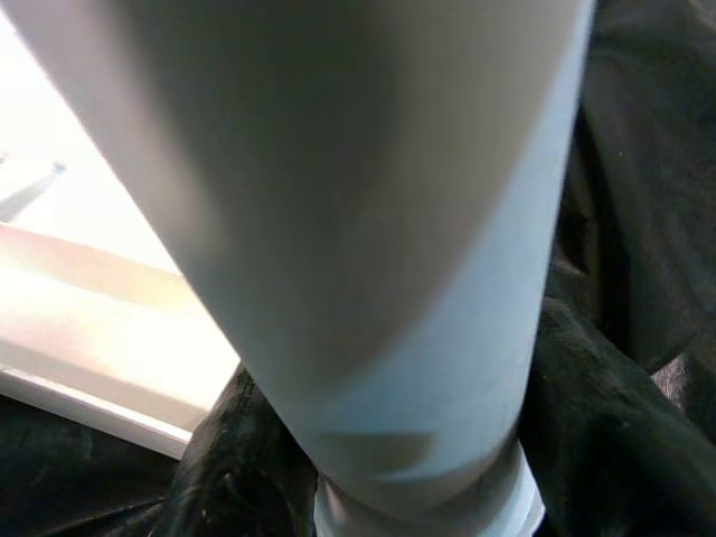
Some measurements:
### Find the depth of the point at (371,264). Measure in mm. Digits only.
51

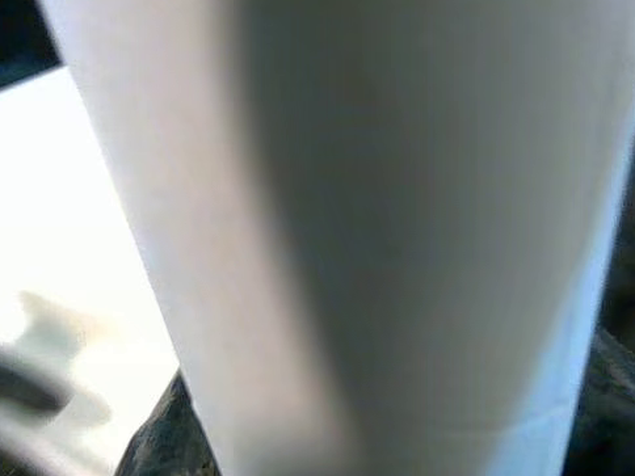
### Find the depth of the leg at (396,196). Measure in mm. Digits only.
53

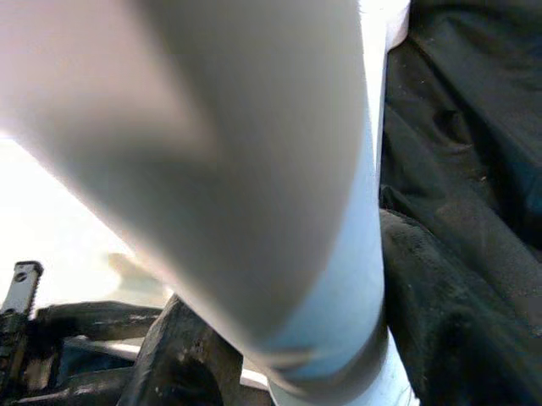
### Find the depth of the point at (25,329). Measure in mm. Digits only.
181

